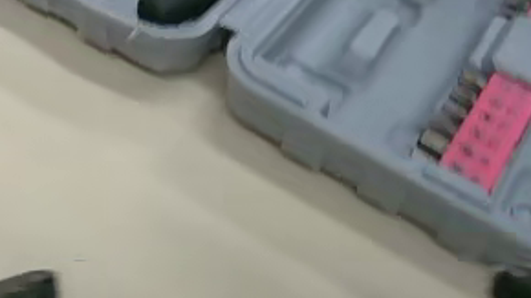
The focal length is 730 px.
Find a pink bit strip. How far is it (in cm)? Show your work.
Position in the image: (482, 149)
Opposite edges: (468, 117), (518, 144)
Apparent size = sqrt((518 - 468)^2 + (144 - 117)^2) = 57 px
True size ≈ 1.6 cm
Depth = focal length * true size / apparent size = 730 * 1.6 / 57 = 20.5 cm
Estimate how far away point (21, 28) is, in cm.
23.0
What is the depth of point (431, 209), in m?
0.192
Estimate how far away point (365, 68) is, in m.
0.222
